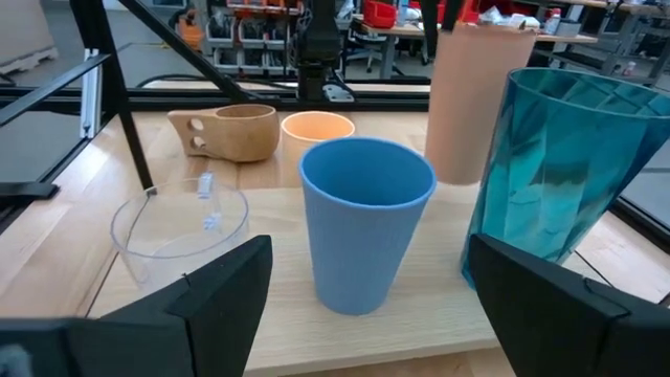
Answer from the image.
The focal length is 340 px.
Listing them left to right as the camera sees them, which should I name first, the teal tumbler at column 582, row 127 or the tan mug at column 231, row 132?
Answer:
the tan mug
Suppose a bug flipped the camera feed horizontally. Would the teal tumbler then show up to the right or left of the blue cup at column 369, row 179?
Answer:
left
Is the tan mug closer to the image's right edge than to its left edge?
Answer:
no
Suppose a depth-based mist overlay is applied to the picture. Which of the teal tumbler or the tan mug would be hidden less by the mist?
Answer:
the teal tumbler
